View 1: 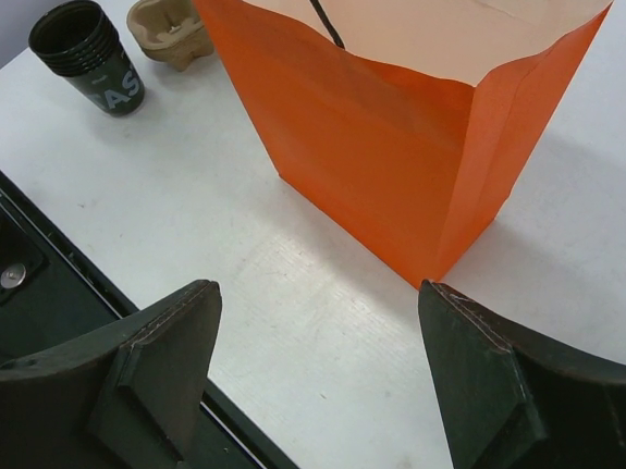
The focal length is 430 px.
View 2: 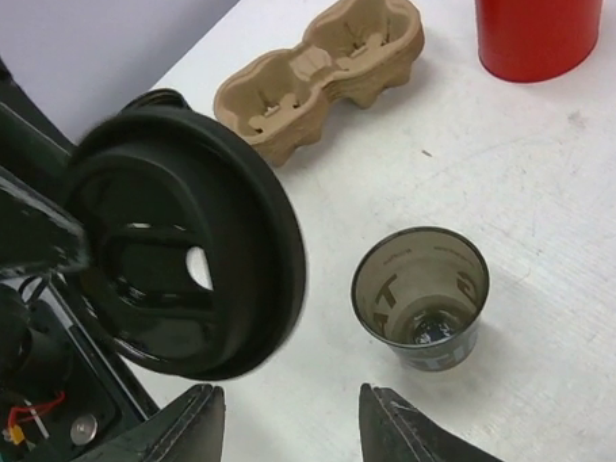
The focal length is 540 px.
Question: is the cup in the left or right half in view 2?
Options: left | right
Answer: right

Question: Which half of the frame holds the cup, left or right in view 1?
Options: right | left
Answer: left

